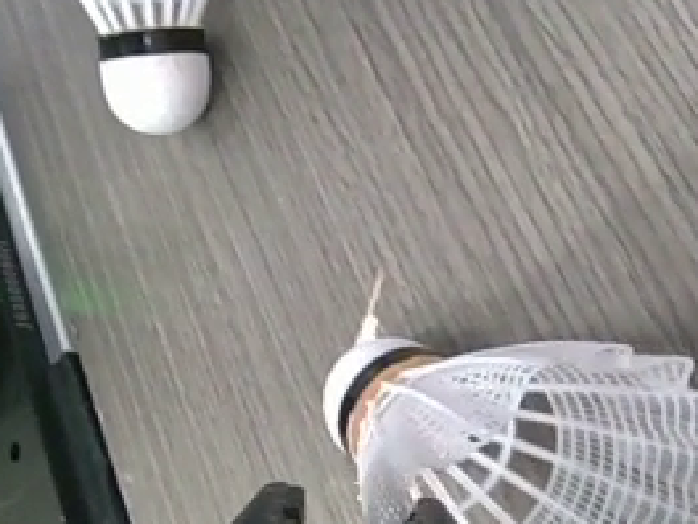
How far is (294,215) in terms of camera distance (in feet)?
0.799

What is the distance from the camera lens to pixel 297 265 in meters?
0.241

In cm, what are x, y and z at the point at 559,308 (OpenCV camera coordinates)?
(3.9, 0.9, 19.1)

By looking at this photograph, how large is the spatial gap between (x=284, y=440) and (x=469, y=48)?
96 millimetres

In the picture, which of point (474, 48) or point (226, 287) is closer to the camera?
point (474, 48)

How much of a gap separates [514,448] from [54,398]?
0.565 feet

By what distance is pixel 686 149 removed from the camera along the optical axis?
6.99 inches

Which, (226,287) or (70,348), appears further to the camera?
(70,348)

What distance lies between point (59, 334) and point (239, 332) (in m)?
0.082

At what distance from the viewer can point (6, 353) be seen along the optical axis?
308mm

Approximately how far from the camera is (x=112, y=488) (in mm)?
285

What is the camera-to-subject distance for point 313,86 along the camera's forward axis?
9.59 inches

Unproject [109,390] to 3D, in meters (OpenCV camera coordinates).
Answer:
(-0.067, 0.036, 0.289)

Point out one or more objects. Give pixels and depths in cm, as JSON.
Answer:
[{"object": "white shuttlecock", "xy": [575, 482], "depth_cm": 17.1}]

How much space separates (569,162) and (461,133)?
27 mm

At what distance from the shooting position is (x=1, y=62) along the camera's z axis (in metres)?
0.348

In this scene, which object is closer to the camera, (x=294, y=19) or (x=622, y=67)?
(x=622, y=67)

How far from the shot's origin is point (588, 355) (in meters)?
0.171
